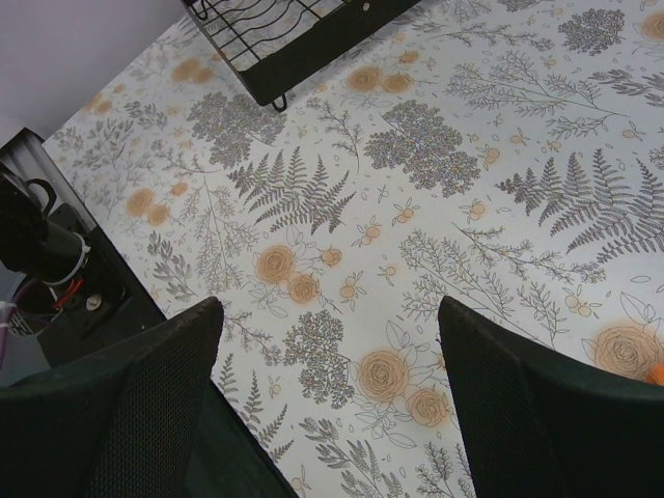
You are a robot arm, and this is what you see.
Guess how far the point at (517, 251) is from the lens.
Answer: 32.8 cm.
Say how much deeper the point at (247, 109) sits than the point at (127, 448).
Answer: 42.0 cm.
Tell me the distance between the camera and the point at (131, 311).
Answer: 42.6 cm.
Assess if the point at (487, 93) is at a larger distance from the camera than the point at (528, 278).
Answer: Yes.
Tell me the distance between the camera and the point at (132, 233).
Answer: 47.1 cm.
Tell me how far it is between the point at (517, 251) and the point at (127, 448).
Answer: 31.4 cm.
